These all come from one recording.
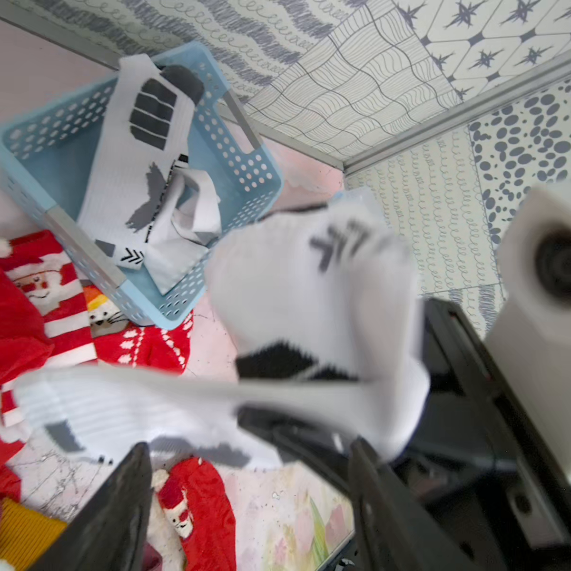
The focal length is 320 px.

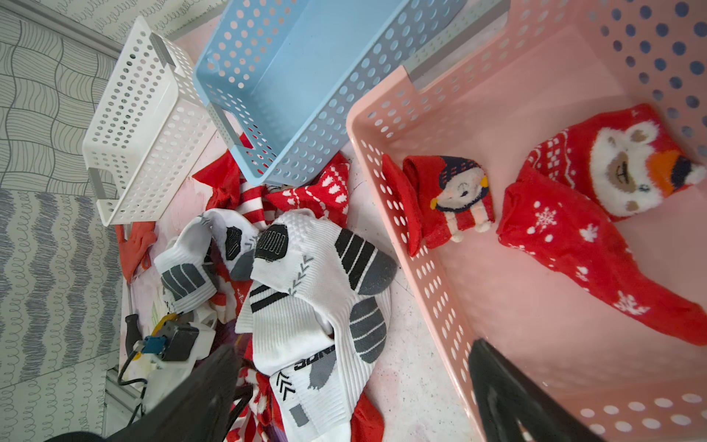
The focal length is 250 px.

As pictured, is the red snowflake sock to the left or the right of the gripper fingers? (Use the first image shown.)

Left.

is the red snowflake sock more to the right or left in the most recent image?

Right.

